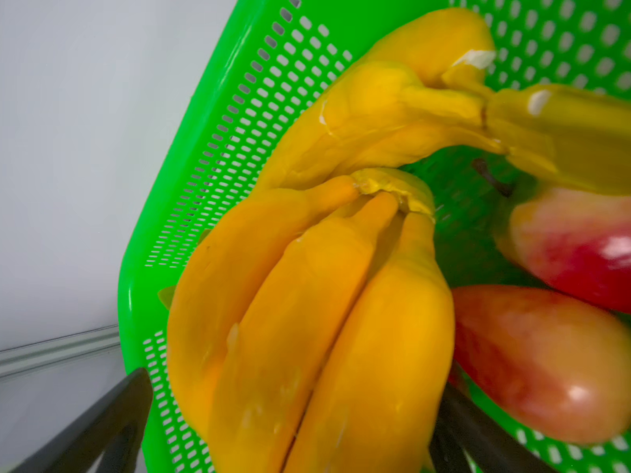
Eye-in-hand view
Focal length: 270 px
<question>How does the arm need to move the fingertips, in the gripper frame, to reach the green perforated basket seen at (596, 45)?</question>
<answer>Roughly 9.5 centimetres to the right, 9.9 centimetres up and 3.2 centimetres forward.</answer>
<question>Can you confirm the red fruit seen at (554, 358) lies to the right of the end effector? Yes or no?</question>
<answer>Yes</answer>
